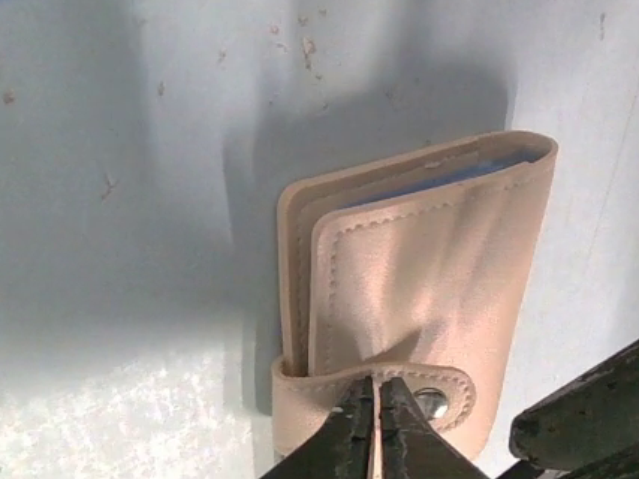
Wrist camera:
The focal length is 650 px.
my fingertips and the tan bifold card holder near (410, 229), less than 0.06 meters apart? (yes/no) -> Yes.
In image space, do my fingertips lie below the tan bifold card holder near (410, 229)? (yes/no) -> Yes.
